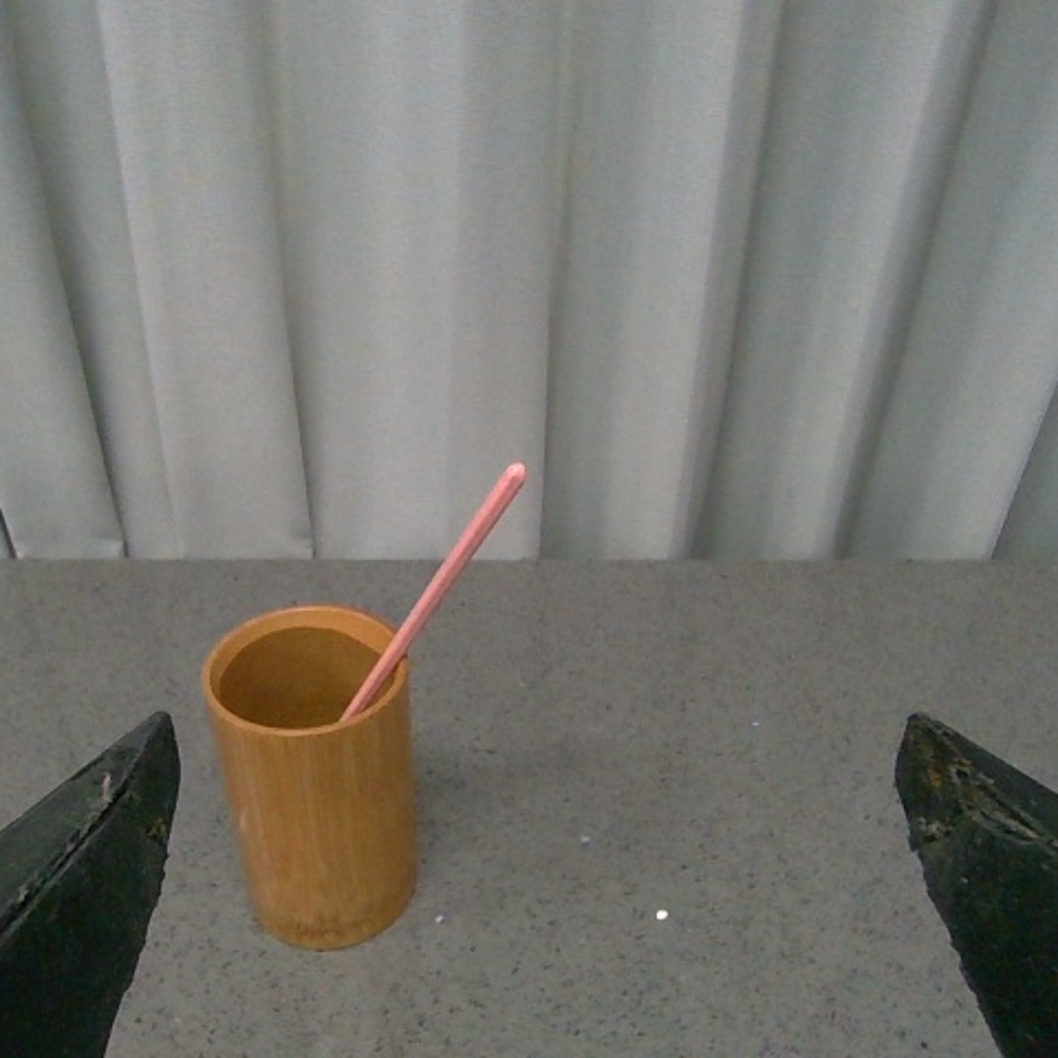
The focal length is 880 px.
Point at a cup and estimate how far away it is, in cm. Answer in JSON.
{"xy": [318, 783], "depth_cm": 32.8}
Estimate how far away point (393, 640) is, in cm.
34.6
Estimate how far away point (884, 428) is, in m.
0.654
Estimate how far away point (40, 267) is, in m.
0.539
